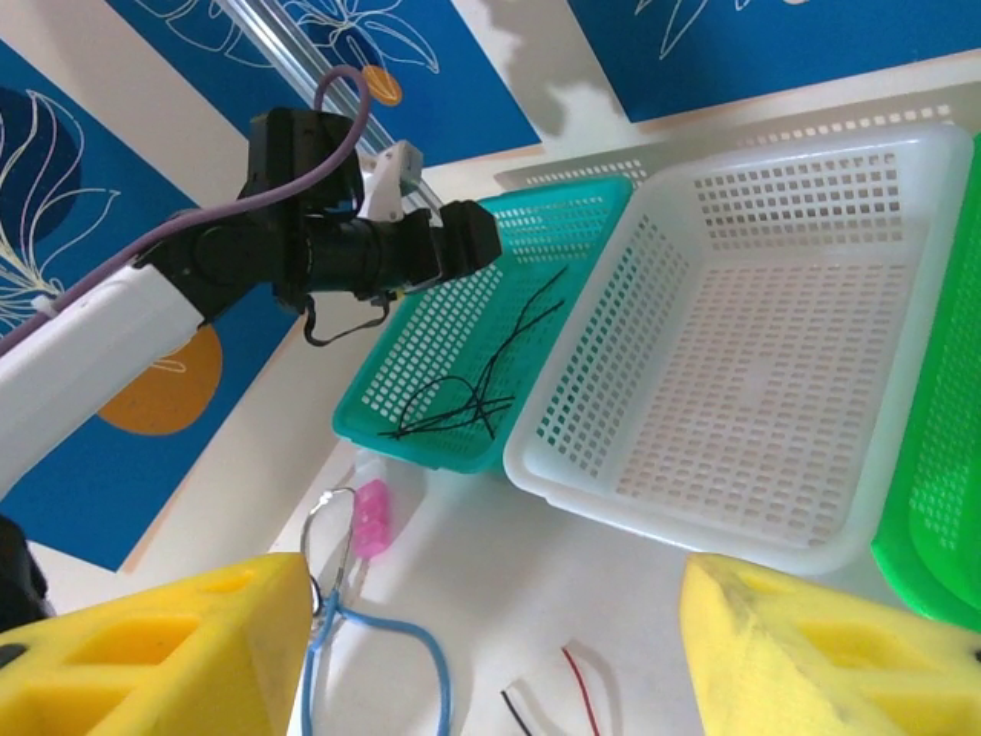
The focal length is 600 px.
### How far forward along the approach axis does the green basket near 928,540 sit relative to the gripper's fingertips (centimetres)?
18.4 centimetres from the fingertips.

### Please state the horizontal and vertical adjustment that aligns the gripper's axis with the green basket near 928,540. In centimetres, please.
Shift 23.9 centimetres right and 16.0 centimetres down.

